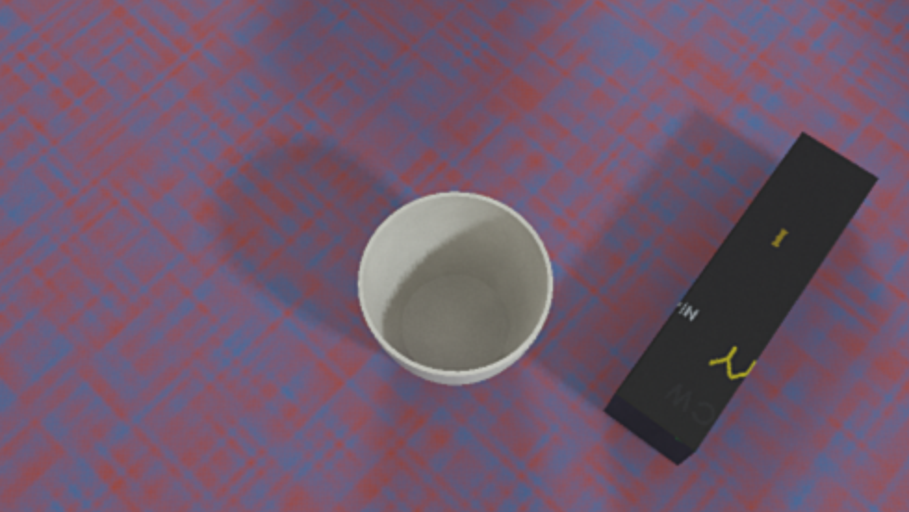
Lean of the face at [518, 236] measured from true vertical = 7 degrees
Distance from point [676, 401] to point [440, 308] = 9.1 cm
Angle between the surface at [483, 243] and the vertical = 13 degrees
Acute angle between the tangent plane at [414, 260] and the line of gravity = 15 degrees
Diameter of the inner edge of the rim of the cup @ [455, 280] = 6.0 cm
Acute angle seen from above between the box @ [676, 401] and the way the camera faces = 38 degrees
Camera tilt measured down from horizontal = 69 degrees
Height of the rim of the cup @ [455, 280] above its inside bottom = 4.9 cm
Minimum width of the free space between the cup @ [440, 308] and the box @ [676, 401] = 3.2 cm
